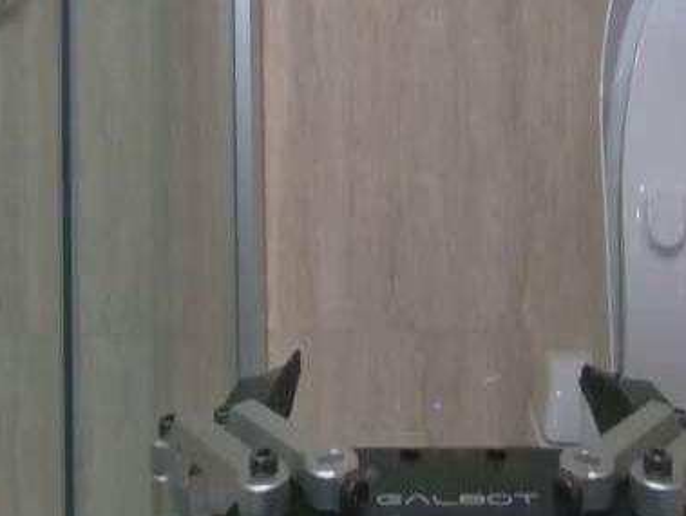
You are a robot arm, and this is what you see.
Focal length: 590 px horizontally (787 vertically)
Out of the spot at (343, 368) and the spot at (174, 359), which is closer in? the spot at (174, 359)
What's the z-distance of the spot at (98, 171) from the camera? 0.493 meters
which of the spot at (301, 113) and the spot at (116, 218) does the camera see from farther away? the spot at (301, 113)
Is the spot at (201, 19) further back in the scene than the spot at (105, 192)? yes
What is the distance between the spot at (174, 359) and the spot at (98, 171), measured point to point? 0.226 meters
